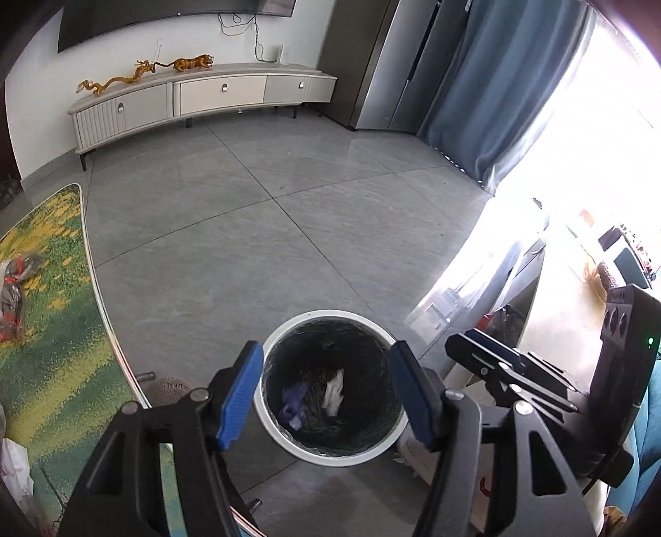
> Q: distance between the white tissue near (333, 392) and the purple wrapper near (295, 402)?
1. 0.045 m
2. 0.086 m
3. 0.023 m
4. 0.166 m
2.
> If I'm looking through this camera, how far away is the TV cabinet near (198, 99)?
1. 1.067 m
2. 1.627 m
1.
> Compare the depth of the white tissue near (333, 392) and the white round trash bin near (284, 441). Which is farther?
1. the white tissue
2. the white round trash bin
1.
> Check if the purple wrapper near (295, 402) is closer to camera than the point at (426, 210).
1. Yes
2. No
1.
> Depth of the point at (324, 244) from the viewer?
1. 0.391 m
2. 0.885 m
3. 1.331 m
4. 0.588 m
2.
